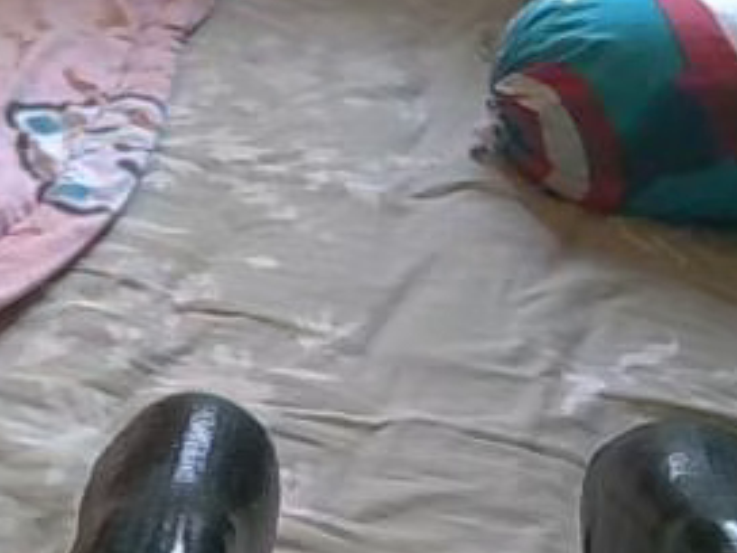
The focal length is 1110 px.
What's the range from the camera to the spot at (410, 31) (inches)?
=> 50.5 in from the camera.
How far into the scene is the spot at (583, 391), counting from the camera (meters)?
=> 0.762 m from the camera.
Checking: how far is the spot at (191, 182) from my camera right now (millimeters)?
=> I'd say 892 mm.
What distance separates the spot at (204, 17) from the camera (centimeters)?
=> The camera is 117.4 cm from the spot at (204, 17).
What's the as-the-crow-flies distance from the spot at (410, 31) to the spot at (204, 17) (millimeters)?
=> Estimated: 244 mm.
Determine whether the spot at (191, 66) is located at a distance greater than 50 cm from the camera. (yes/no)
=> Yes.
